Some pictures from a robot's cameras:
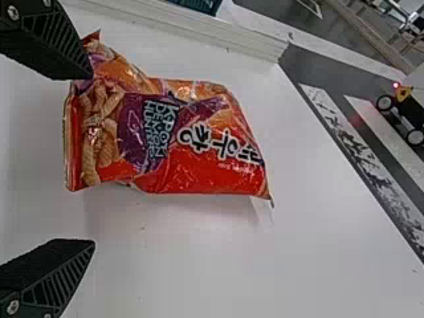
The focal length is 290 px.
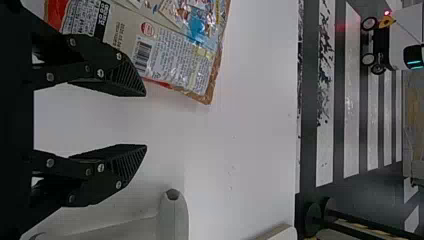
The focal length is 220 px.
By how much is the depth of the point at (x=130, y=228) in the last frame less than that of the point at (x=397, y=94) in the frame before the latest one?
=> 300.6 centimetres
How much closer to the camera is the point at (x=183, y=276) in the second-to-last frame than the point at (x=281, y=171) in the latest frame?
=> 25.0 centimetres
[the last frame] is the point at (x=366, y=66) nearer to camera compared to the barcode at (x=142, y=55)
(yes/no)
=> no
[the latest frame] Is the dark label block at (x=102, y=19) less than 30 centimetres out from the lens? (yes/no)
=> yes
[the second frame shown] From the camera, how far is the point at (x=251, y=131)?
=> approx. 42.1 centimetres
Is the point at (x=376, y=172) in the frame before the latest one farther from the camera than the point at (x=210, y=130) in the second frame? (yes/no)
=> yes
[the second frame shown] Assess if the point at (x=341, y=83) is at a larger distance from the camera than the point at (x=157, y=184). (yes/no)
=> yes
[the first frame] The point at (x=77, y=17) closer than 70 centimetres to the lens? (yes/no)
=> yes
